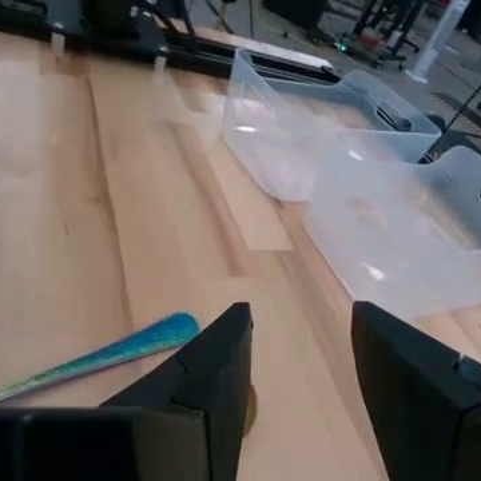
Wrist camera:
<question>Would lining up on the teal handle @ x=90, y=361 mean heading right? (yes/no)</question>
<answer>no</answer>
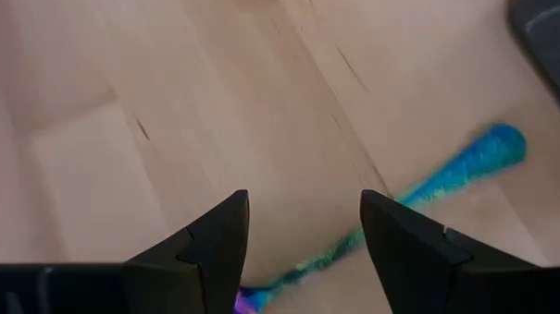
<question>Would lining up on the teal handle @ x=468, y=162 mean heading right? (yes/no)</question>
<answer>yes</answer>
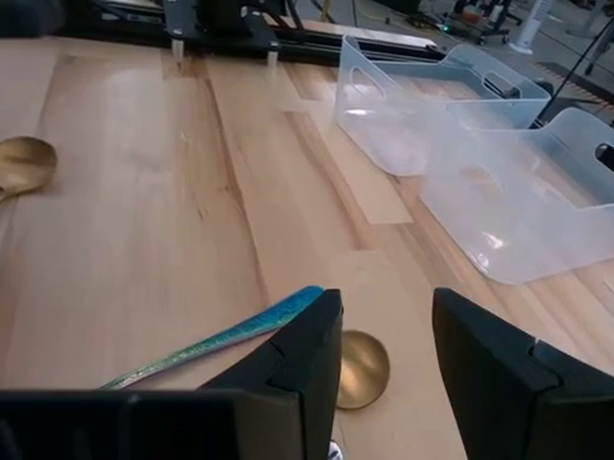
<question>Would lining up on the teal handle @ x=215, y=339 mean heading right? (yes/no)</question>
<answer>no</answer>
